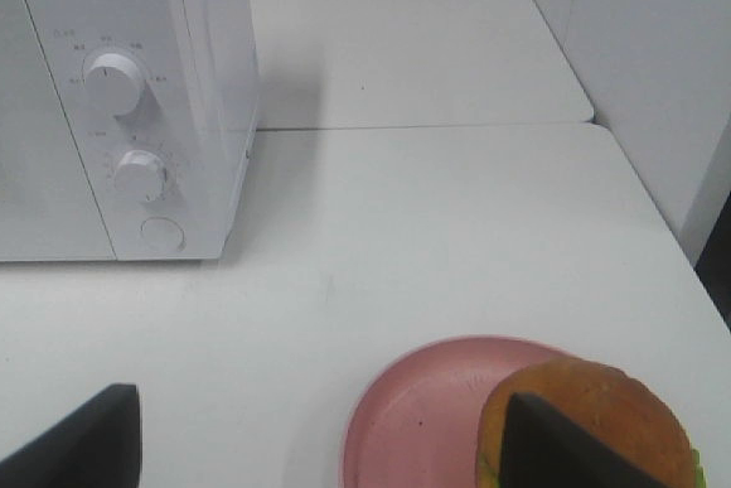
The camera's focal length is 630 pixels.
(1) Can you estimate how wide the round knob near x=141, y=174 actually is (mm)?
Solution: 36
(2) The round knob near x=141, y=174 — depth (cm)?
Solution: 47.2
